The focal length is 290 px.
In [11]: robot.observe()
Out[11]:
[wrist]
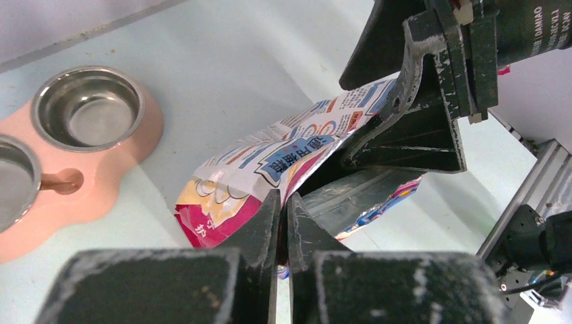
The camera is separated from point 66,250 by 0.366m.
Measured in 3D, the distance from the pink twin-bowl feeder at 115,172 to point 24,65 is 0.237m.
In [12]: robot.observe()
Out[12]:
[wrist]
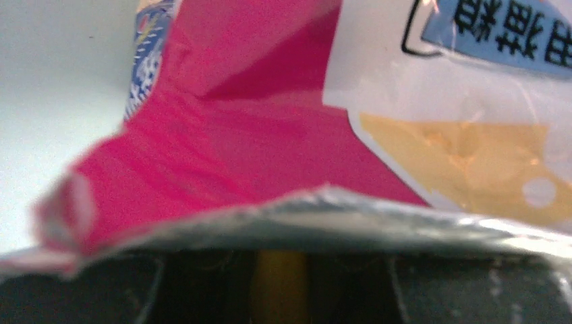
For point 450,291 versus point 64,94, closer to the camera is point 450,291.
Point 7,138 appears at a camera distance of 0.150m.
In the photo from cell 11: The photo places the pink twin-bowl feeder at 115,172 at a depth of 0.394m.
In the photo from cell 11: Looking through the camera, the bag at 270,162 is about 0.217m away.
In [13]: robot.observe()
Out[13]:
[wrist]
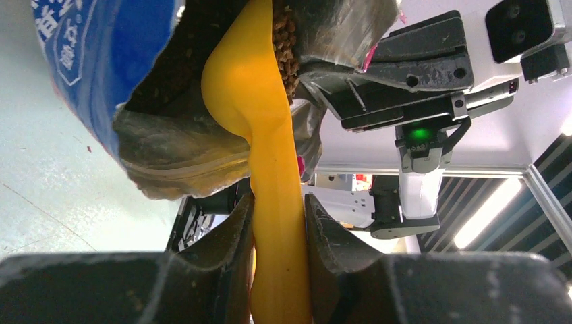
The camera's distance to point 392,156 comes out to 0.887m.
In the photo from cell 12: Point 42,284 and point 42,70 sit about 0.179m from each other.
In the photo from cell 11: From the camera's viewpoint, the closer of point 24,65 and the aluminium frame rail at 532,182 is point 24,65.
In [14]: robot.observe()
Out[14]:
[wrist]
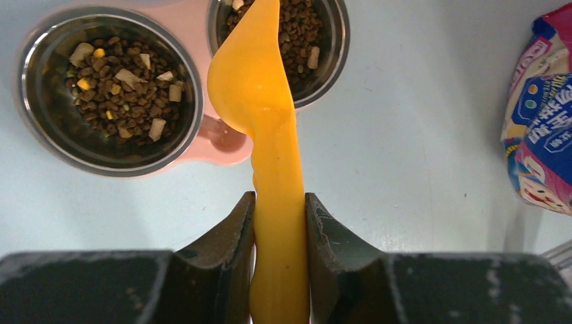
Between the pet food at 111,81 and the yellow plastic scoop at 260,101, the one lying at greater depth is the pet food.
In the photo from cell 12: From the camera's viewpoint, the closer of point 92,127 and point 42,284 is point 42,284.
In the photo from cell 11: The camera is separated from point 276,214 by 0.110m.
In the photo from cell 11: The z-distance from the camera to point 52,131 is 0.378m.
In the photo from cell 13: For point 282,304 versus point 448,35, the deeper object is point 448,35.
